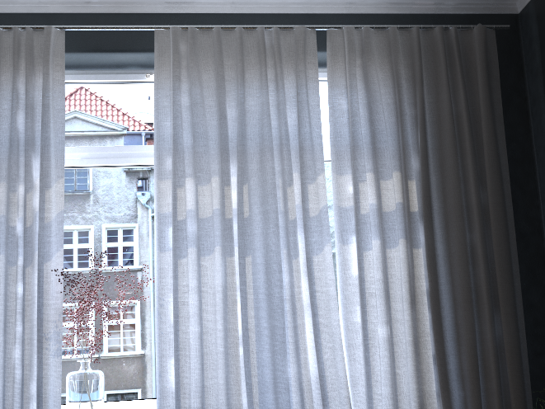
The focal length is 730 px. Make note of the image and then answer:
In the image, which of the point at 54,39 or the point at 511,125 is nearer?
the point at 54,39

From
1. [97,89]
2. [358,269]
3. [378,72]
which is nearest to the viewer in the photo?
[358,269]

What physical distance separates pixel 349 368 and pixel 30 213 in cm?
169

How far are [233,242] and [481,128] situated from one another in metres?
1.44

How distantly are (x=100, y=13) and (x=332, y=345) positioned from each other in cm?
214

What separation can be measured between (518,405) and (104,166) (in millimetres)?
2476

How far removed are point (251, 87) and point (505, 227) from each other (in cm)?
149

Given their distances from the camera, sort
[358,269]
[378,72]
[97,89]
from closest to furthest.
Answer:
1. [358,269]
2. [378,72]
3. [97,89]

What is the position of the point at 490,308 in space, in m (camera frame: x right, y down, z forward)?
(1.08, 0.52, 3.57)

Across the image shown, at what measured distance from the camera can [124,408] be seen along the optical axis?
378 cm

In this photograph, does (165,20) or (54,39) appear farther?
(165,20)

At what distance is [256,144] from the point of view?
3.72 m

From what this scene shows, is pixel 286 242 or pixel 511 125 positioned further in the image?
pixel 511 125

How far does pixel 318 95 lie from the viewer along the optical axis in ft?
12.5

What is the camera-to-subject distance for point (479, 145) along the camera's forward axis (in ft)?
12.5

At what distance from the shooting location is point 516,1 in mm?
4108

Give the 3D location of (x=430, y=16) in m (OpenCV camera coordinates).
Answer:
(0.90, -1.07, 4.11)

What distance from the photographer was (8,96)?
145 inches

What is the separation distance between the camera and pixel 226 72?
3779mm

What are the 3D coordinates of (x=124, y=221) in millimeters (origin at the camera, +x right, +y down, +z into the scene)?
(-796, 91, 3986)

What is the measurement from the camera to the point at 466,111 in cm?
377

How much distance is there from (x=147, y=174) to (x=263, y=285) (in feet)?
3.18

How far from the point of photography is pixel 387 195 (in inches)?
144
